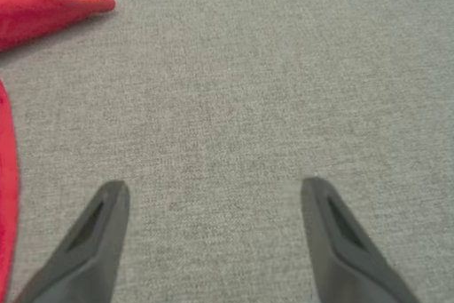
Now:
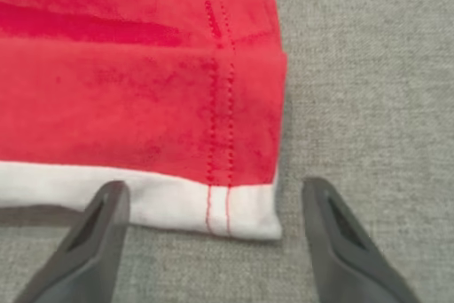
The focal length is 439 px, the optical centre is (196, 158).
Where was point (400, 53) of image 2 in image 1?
hidden
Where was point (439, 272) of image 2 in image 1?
out of view
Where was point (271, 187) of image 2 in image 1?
out of view
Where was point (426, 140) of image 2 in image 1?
out of view
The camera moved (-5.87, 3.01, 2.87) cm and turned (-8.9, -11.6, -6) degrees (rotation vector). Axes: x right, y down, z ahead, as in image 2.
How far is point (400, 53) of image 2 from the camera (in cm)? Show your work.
Same point in image 1: hidden, so can't triangulate
Estimated depth ≈ 13.0 cm
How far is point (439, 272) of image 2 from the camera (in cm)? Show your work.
Same point in image 1: out of view, so can't triangulate
Estimated depth ≈ 9.8 cm
